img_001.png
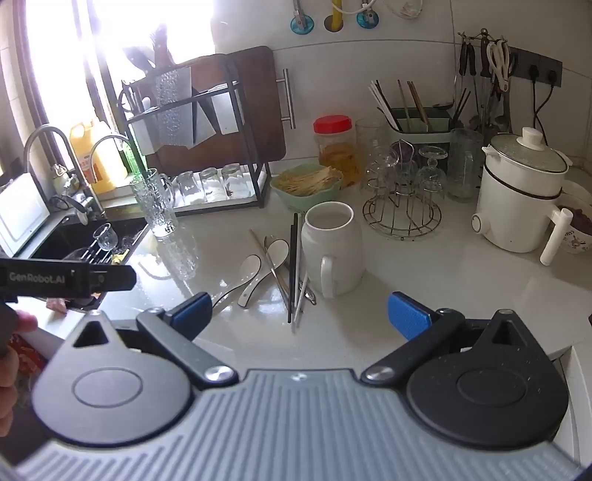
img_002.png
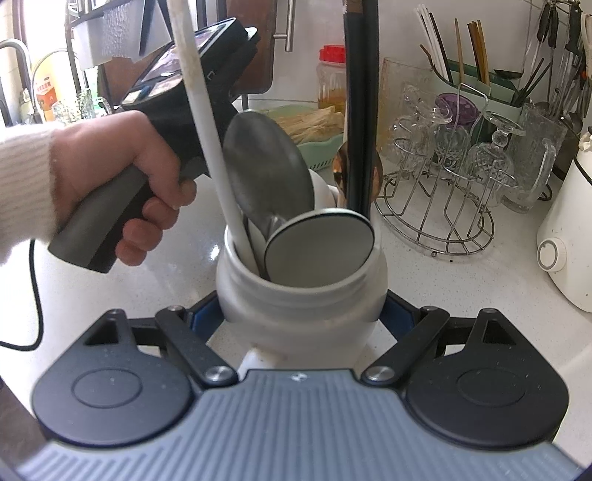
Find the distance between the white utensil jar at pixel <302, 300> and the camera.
3.3 inches
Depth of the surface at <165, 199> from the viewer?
6.5 inches
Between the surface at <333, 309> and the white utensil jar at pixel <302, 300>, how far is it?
0.5 inches
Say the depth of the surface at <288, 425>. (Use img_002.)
1.6 inches
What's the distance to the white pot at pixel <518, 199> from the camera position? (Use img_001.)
13.4 inches
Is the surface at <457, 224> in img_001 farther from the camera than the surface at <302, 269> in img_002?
yes
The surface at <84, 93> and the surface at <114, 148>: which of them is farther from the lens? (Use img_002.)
the surface at <84, 93>
